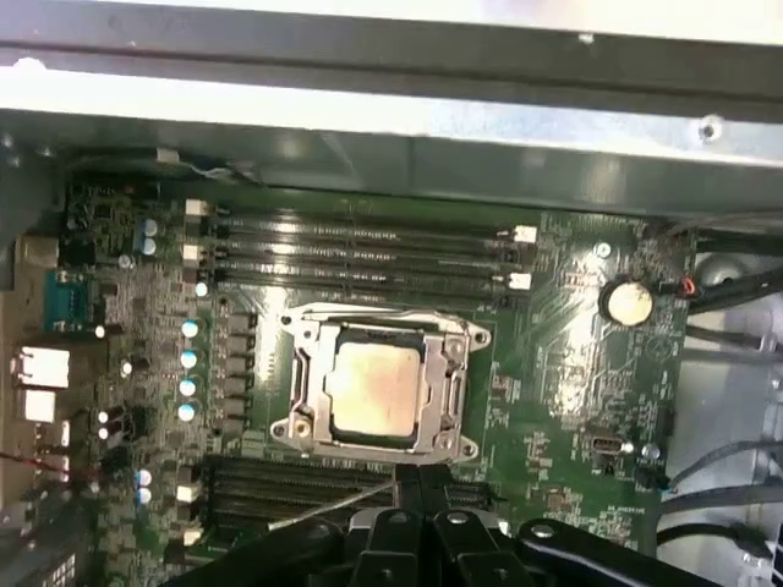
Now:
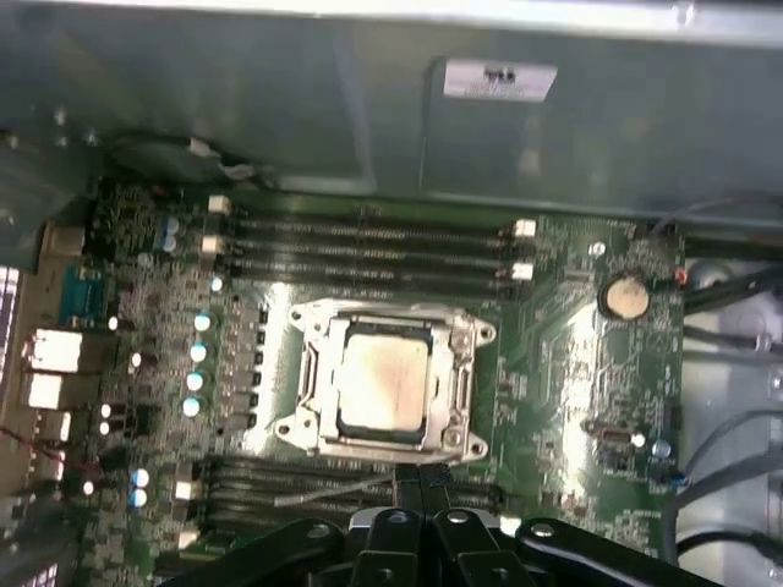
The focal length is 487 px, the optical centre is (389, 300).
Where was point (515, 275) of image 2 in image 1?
[512, 285]
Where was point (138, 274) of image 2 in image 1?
[121, 276]
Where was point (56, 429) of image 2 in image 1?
[57, 437]
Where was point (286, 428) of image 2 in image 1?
[281, 430]
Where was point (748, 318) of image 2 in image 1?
[755, 314]
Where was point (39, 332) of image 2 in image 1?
[25, 348]
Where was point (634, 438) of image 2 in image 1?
[624, 446]
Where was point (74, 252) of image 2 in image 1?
[49, 264]
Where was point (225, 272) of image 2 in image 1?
[209, 278]
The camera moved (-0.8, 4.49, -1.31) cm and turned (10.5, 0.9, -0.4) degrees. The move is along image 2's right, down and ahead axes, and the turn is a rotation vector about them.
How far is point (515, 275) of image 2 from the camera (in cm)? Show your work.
In image 1: (512, 285)
Lens distortion: small
Without the rotation = (512, 285) rotated by (-10.5, -0.9, 0.4) degrees = (505, 376)
Disparity in y = 376 - 275 = 101 px
Pixels from centre = 376 - 300 = 76 px
Depth = (focal length * move down - pixels from centre * move ahead) / disparity = (487 * 4.49 - 76 * (-1.31)) / 101 = (2186.63 - (-99.56)) / 101 = 2286.19 / 101 = 22.6 cm
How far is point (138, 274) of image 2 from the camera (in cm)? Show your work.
In image 1: (121, 276)
Lens distortion: small
Without the rotation = (121, 276) rotated by (-10.5, -0.9, 0.4) degrees = (109, 364)
Disparity in y = 364 - 274 = 90 px
Pixels from centre = 364 - 300 = 64 px
Depth = (focal length * move down - pixels from centre * move ahead) / disparity = (487 * 4.49 - 64 * (-1.31)) / 90 = (2186.63 - (-83.84)) / 90 = 2270.47 / 90 = 25.2 cm
